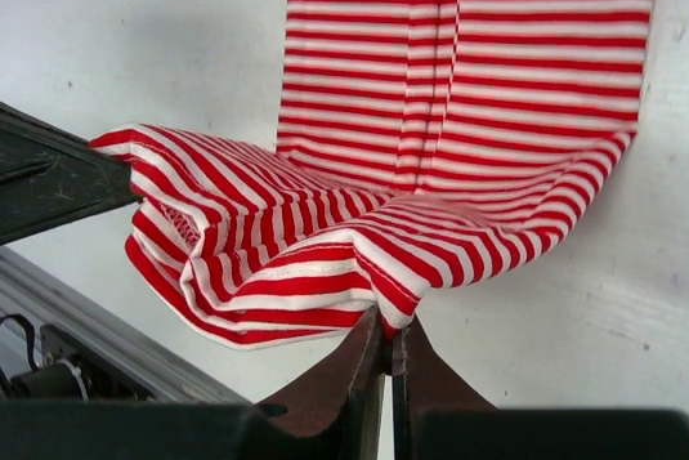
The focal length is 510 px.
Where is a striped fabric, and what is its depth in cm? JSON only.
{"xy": [461, 81], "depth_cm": 24.3}
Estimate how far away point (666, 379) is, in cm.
22.4
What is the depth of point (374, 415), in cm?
7.8
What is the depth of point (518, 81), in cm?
23.0
